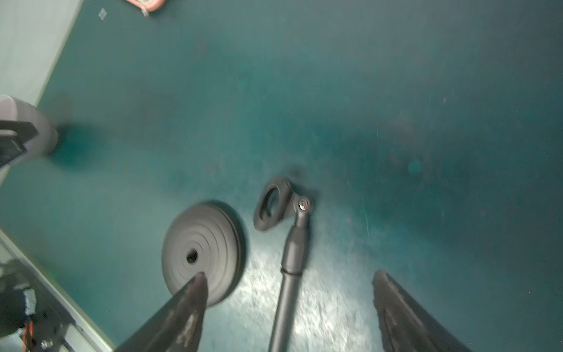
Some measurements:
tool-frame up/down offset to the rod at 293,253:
3 in down.
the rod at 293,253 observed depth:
8 in.
